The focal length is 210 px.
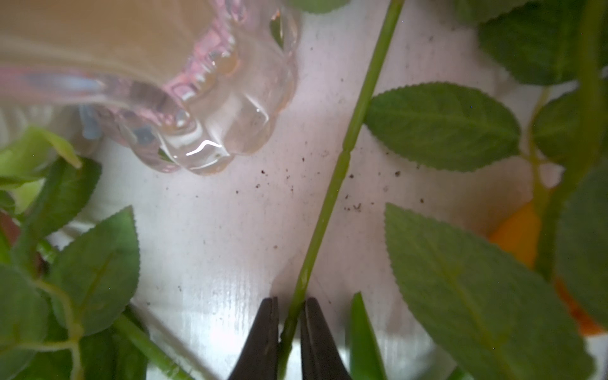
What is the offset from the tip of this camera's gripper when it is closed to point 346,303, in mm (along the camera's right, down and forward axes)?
(24, -2, 2)

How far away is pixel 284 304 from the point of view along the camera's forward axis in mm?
101

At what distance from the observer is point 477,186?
0.087 meters

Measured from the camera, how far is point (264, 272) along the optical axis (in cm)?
10.0

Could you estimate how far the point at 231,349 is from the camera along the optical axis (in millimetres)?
105

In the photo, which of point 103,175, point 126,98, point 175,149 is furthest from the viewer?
point 103,175

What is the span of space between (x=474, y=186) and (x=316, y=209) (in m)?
0.065

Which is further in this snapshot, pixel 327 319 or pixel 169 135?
pixel 327 319

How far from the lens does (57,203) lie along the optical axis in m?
0.091

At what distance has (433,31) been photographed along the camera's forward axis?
0.085m

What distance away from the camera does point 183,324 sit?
0.349 feet

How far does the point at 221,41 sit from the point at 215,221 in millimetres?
68

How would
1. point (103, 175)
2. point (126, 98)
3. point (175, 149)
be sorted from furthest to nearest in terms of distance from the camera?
1. point (103, 175)
2. point (175, 149)
3. point (126, 98)

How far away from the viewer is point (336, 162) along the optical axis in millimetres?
93

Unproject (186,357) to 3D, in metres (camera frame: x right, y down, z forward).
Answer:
(-0.054, 0.080, 0.108)

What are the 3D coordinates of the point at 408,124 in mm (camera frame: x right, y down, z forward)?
(46, -24, 84)

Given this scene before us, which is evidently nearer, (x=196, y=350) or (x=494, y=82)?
(x=494, y=82)

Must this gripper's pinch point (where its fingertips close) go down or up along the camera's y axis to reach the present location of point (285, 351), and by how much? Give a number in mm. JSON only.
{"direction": "down", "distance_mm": 19}

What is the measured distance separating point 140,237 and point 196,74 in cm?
8.2

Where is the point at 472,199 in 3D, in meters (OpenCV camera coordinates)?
(0.074, 0.004, 0.087)

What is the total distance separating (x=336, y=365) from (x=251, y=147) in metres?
0.078

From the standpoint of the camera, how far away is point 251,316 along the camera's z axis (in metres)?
0.103

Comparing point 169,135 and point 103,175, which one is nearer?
point 169,135

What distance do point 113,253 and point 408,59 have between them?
5.93 inches

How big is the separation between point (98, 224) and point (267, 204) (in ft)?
0.263

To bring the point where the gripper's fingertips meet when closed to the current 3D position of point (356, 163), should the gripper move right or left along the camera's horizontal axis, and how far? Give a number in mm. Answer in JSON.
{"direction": "right", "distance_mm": 27}

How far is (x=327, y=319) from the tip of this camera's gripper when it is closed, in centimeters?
1.6
